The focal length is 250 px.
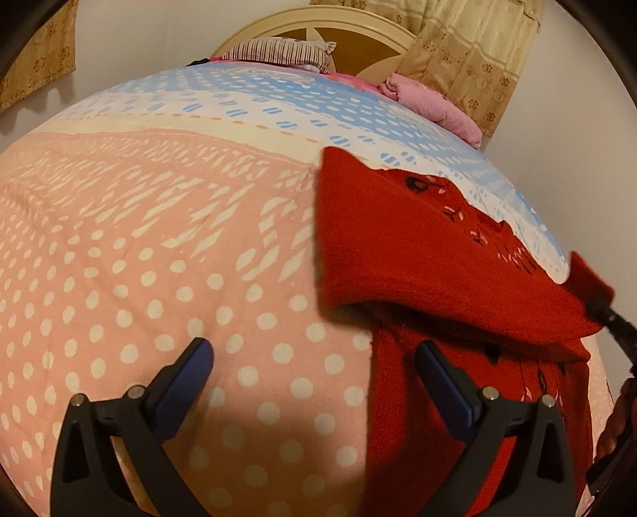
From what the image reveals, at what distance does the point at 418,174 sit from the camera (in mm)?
261

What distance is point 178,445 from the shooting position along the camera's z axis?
0.068 metres

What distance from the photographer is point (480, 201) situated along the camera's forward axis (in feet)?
1.144

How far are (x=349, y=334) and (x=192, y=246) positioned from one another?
0.105 m

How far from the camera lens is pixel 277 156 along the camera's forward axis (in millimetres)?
224

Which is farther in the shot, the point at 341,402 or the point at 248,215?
the point at 248,215

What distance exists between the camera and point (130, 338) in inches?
3.48

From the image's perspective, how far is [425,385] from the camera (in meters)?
0.093

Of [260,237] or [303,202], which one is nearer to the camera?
[260,237]

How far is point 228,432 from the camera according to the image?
0.259 feet

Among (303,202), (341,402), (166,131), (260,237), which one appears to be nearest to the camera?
(341,402)

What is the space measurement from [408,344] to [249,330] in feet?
0.268

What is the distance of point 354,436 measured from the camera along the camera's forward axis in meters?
0.090

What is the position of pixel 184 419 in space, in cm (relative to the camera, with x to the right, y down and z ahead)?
(-4.8, 5.6, 6.9)

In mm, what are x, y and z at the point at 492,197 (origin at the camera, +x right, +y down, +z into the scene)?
(383, -155, 394)

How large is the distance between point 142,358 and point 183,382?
0.102 feet

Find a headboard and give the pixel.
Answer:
[359, 35]

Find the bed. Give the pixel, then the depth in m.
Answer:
(158, 278), 0.114 m

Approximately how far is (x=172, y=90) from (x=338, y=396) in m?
0.584
